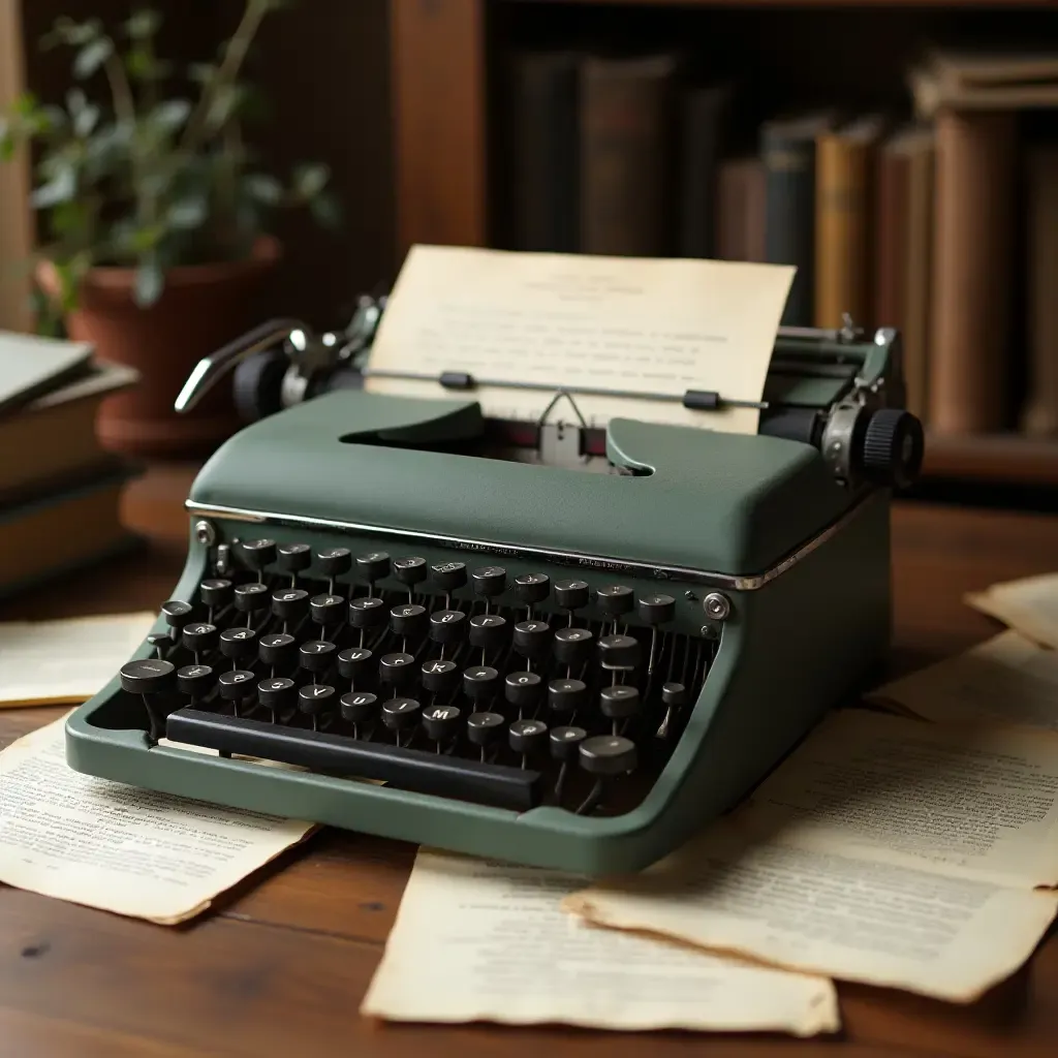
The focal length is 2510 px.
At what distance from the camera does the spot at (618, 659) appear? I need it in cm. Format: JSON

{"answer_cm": 100}

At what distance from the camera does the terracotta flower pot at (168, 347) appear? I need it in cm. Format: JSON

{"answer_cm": 154}

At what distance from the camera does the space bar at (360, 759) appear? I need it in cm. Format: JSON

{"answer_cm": 101}

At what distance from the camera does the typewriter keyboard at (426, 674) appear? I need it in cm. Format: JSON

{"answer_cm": 102}

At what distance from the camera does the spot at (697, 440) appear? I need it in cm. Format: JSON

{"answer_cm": 110}

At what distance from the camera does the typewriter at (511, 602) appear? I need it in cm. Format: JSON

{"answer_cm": 106}

